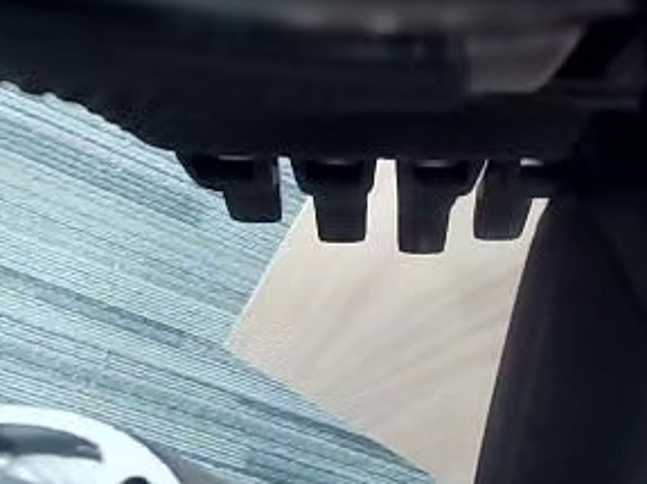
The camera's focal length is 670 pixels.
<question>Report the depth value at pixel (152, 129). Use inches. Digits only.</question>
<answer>2.9</answer>
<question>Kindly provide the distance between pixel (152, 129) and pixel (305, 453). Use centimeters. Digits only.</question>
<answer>52.1</answer>
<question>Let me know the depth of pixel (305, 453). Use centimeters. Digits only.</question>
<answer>55.9</answer>
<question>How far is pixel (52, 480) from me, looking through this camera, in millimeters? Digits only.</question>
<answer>88</answer>
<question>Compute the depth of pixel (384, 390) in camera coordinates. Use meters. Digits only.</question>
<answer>0.448</answer>
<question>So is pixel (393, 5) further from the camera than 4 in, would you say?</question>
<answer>no</answer>
